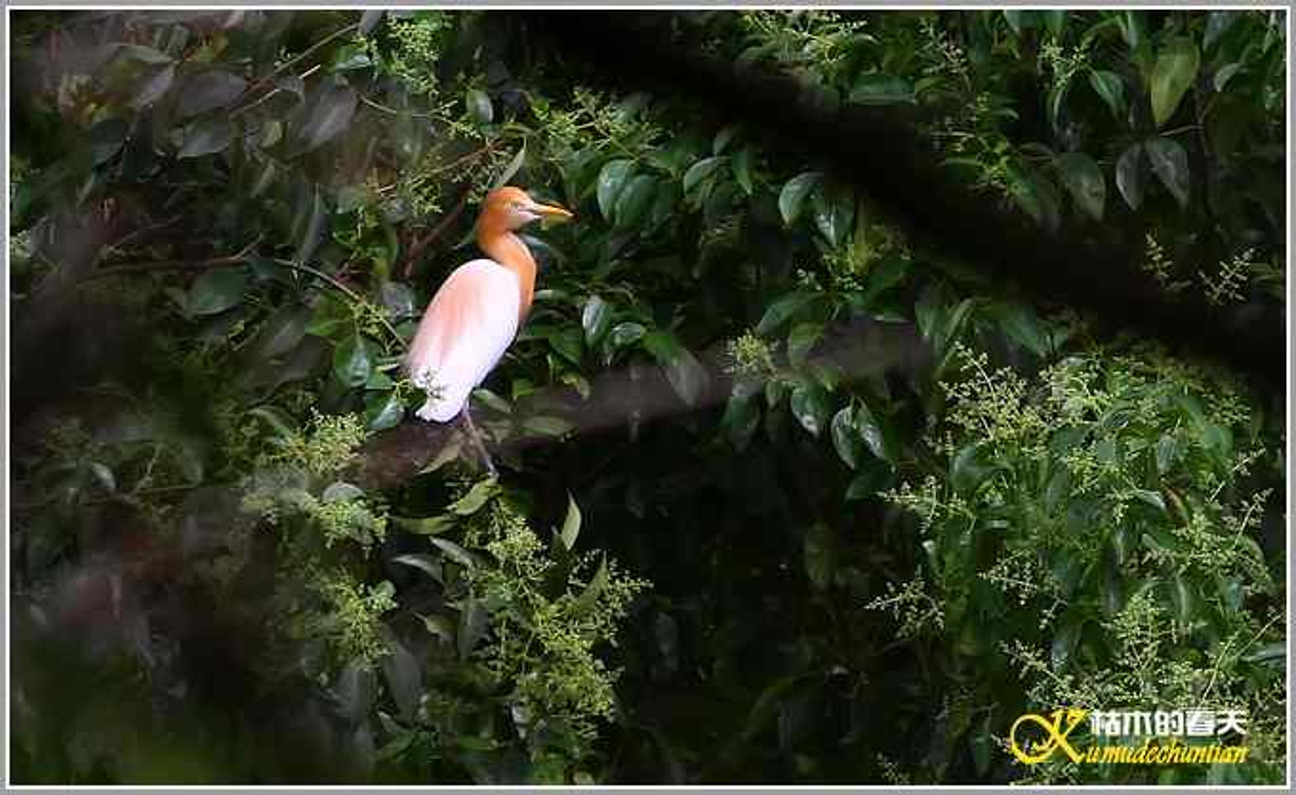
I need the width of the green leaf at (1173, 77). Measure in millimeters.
50 mm
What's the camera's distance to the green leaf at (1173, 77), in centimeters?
318.8 cm
